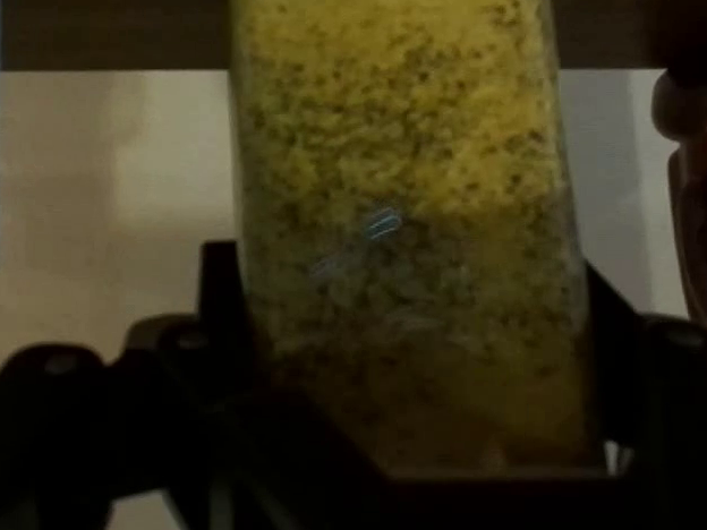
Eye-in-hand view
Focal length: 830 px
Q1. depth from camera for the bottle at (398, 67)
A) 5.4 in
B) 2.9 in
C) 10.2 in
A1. A)

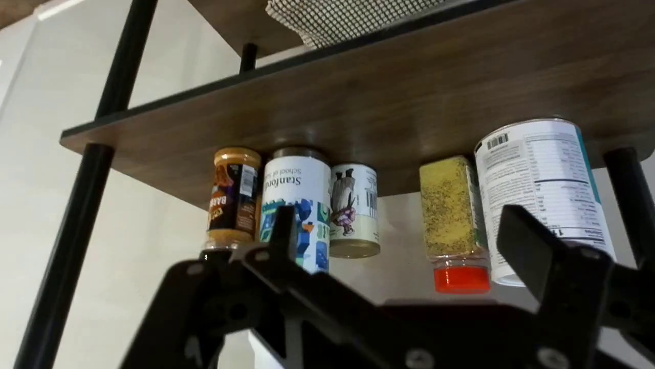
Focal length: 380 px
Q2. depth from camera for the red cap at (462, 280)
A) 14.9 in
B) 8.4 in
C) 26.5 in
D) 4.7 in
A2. A)

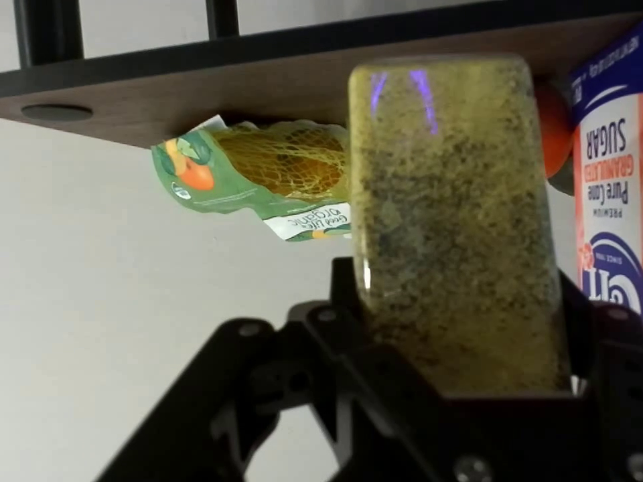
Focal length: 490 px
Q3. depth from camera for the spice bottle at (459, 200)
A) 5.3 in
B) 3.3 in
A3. A)

